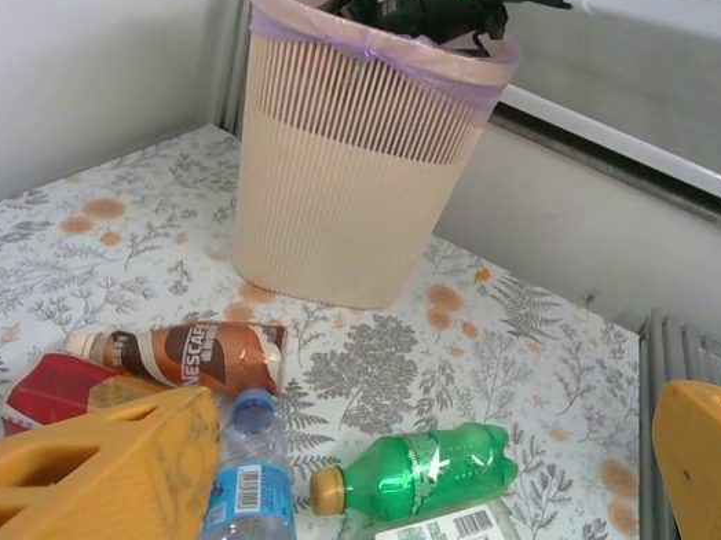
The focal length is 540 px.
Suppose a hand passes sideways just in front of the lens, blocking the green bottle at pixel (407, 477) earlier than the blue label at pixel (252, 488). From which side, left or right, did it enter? Right
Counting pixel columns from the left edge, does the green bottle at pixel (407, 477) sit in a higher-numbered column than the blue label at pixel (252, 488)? Yes
